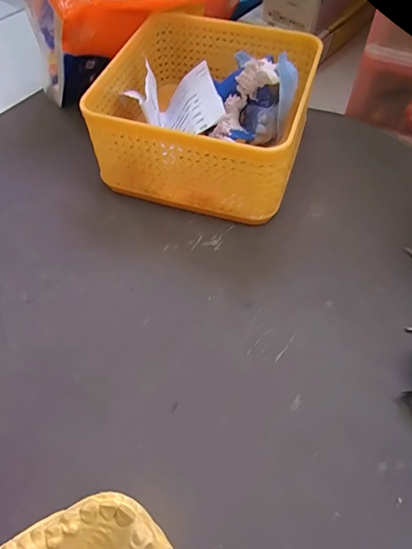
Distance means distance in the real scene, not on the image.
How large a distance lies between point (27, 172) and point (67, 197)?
0.04m

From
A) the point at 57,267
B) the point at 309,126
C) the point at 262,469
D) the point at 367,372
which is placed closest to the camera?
the point at 262,469

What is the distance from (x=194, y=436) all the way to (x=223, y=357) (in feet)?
0.14

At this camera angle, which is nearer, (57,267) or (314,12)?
(57,267)

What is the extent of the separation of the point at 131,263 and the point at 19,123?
0.18m

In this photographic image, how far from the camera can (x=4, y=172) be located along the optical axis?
0.30m

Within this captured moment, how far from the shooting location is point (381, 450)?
0.20 meters

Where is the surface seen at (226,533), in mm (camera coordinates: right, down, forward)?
(9, 114, 179)

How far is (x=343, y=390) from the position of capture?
0.21 meters

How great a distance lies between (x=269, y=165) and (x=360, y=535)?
0.18m

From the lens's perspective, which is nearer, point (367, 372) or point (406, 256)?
point (367, 372)

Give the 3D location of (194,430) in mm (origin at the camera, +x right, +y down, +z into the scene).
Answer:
(-6, 78, 203)

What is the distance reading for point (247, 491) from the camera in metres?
0.19

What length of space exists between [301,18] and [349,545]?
1.220ft

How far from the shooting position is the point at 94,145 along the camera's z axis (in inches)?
10.38

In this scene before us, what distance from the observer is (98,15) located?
0.27m

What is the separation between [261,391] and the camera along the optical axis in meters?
0.21

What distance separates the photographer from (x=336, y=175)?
0.30m

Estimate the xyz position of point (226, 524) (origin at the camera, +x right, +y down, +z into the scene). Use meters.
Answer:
(0.009, 0.111, 0.180)

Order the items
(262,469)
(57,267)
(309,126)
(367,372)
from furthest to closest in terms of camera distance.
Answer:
(309,126) → (57,267) → (367,372) → (262,469)

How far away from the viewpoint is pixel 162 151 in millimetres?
245

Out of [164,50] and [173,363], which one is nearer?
[173,363]

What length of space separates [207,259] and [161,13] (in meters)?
0.19
